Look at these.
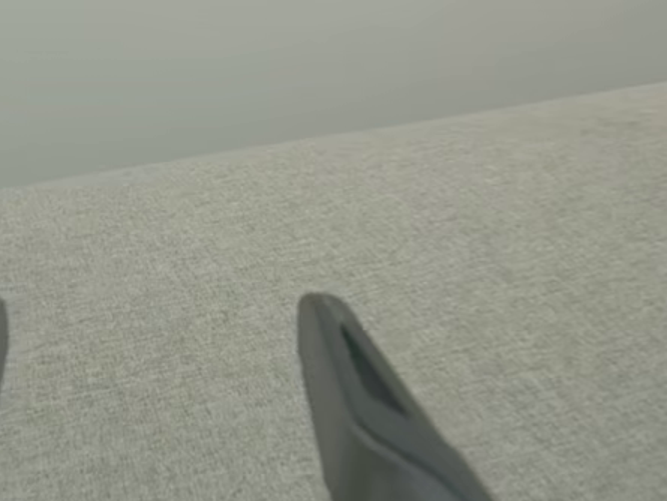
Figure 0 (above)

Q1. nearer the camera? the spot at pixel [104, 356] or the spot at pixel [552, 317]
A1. the spot at pixel [104, 356]

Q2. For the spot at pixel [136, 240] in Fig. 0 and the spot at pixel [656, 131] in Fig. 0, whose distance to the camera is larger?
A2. the spot at pixel [656, 131] in Fig. 0

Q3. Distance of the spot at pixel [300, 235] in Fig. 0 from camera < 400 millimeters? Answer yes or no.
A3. yes

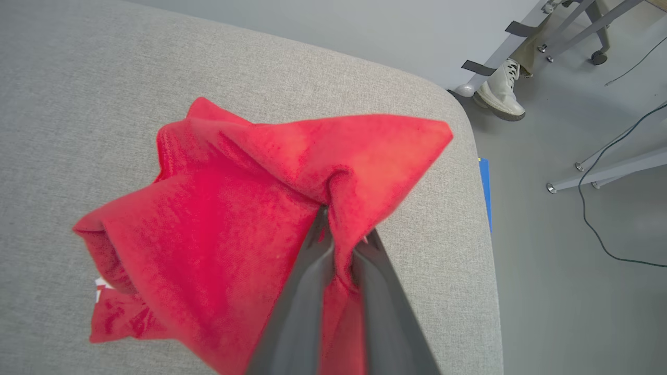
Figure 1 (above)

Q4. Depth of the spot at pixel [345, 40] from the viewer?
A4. about 504 millimeters

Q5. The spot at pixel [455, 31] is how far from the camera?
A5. about 456 millimeters

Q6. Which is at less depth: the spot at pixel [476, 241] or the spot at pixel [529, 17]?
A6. the spot at pixel [476, 241]

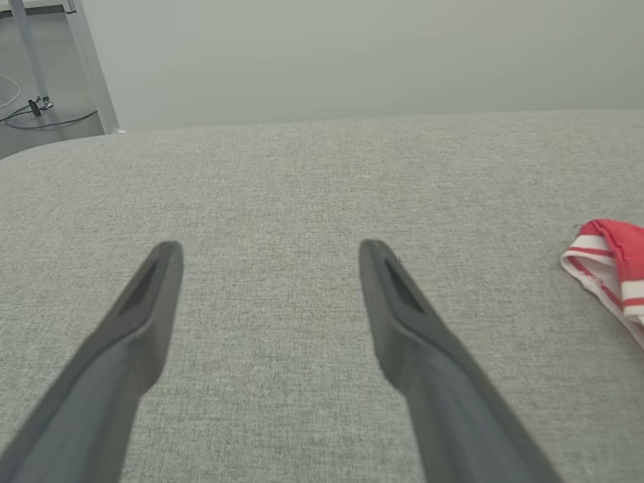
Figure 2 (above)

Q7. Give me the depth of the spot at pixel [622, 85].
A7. about 626 millimeters

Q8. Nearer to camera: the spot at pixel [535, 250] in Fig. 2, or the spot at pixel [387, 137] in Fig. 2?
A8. the spot at pixel [535, 250] in Fig. 2

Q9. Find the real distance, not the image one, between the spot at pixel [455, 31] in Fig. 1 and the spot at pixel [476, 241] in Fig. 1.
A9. about 391 millimeters

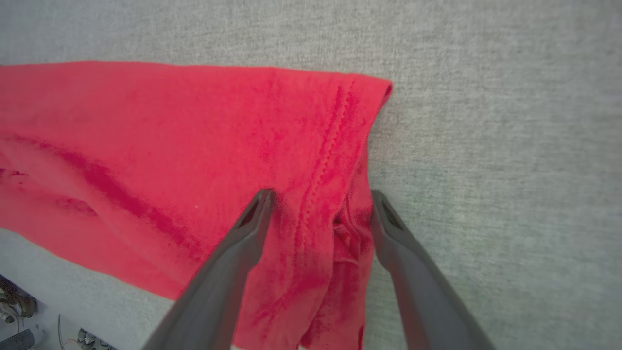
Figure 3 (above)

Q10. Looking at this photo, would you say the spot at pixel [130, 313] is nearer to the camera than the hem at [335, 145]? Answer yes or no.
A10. no

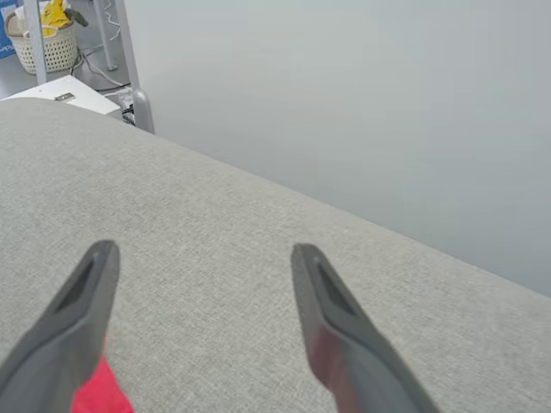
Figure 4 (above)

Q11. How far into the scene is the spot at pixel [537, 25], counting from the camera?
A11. about 423 millimeters

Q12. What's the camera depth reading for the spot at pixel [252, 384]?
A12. about 264 millimeters

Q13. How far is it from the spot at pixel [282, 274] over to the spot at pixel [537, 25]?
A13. about 315 millimeters

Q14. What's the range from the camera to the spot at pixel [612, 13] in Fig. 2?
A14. about 567 millimeters

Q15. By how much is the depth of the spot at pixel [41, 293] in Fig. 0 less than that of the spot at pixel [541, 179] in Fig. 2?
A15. 65 millimeters

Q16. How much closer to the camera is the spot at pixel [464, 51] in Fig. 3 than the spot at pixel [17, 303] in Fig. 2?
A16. 144 millimeters

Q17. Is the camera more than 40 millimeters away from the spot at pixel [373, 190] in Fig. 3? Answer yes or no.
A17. yes

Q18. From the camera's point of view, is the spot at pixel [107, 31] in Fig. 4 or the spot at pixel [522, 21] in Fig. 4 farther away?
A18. the spot at pixel [107, 31] in Fig. 4

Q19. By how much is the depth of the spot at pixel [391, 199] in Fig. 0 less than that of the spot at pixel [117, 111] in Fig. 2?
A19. 339 millimeters

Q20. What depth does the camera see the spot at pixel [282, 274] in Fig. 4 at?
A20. about 335 millimeters

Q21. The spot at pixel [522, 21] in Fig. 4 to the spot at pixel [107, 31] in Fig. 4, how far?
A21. about 1441 millimeters

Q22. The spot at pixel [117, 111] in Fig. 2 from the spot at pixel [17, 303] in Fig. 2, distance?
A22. about 517 millimeters

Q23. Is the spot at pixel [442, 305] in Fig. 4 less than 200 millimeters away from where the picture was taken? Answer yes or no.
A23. no

